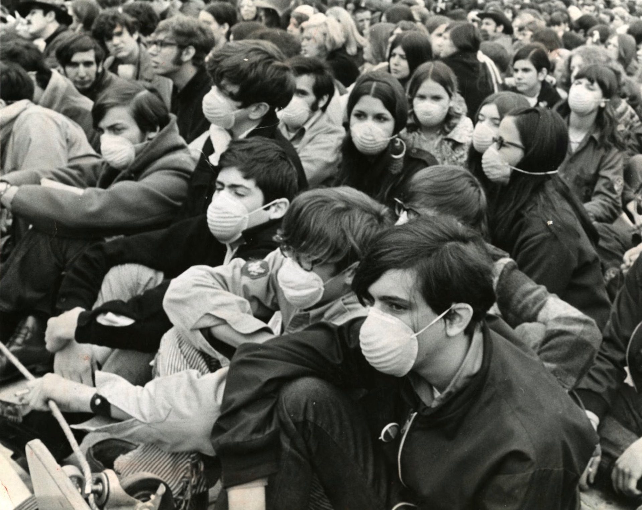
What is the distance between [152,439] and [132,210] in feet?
5.15

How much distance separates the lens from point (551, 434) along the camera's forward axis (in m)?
2.25

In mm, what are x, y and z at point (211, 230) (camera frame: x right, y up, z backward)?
(-422, 93, -3561)

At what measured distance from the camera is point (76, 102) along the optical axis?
5.97 meters

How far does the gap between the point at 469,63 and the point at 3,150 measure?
3529 millimetres

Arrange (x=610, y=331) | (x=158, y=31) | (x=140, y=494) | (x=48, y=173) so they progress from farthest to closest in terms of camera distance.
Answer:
(x=158, y=31)
(x=48, y=173)
(x=610, y=331)
(x=140, y=494)

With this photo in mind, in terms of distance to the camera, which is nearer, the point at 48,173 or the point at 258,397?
the point at 258,397

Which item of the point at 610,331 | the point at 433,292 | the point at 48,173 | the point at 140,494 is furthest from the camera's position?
the point at 48,173

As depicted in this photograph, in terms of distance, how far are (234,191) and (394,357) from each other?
1.34 meters

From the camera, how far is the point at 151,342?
3.48 meters

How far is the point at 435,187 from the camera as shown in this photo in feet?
11.1

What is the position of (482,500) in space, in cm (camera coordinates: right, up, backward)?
(40, -61, -228)

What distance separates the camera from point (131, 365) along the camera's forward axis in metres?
3.56

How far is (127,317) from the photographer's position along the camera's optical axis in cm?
345

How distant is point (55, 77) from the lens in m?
5.98

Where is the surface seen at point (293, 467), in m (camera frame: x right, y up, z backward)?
(-0.08, -0.57, -2.49)

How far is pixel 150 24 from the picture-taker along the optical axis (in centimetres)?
879

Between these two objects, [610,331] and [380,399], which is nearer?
[380,399]

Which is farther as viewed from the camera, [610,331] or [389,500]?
[610,331]

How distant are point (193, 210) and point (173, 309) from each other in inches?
40.7

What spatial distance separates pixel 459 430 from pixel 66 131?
3.42m

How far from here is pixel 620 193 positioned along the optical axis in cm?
569

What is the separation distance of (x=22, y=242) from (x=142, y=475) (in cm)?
183
